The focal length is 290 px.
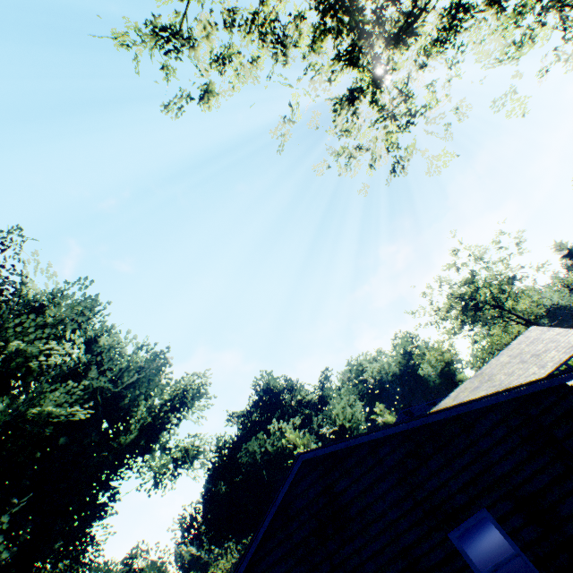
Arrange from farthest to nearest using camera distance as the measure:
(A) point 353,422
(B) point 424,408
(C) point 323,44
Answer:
(A) point 353,422 > (B) point 424,408 > (C) point 323,44

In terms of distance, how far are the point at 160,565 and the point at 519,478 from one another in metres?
71.3

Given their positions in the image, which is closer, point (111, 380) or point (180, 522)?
point (111, 380)

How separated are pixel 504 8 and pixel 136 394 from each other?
37559 mm

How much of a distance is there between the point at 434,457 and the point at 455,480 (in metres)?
0.55

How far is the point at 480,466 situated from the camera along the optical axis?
646 cm

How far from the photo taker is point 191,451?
102 ft

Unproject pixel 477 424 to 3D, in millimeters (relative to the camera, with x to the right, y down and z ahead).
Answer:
(4496, 3253, 6738)

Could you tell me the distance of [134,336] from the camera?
99.3 ft

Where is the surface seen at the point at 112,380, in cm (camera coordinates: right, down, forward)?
(-1750, 949, 2880)

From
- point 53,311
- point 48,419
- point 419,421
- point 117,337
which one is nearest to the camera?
point 419,421

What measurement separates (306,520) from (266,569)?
1.86 metres

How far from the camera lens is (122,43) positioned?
37.2ft

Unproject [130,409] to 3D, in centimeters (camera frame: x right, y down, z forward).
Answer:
(-1508, 1188, 2766)

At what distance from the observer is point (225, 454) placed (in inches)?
1902

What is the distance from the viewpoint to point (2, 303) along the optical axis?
24.7 metres

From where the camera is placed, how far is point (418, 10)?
1004 centimetres

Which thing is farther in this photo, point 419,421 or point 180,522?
point 180,522

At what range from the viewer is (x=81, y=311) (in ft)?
92.7

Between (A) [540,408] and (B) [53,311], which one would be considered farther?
(B) [53,311]

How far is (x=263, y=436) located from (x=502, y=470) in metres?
41.2

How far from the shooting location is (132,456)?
29125 millimetres

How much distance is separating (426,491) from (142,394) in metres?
27.5
